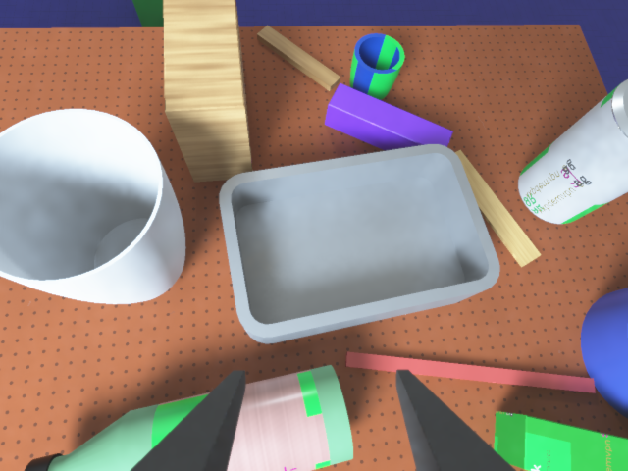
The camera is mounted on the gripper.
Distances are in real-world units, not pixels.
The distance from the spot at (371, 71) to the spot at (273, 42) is 11cm.
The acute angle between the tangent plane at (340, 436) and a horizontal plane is 23°.
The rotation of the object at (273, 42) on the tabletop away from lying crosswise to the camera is 39°.
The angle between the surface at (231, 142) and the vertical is 0°.
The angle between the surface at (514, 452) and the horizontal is 90°.
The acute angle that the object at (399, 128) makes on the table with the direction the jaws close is 25°.
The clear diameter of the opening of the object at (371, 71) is 4cm.
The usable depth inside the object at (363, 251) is 4cm.
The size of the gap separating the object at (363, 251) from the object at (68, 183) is 3cm.
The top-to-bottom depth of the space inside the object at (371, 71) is 4cm.
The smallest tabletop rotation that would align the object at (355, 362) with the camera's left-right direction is 6°.
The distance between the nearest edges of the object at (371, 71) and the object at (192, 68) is 10cm.
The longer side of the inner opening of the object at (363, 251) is 18cm.
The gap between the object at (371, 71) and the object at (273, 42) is 1cm.
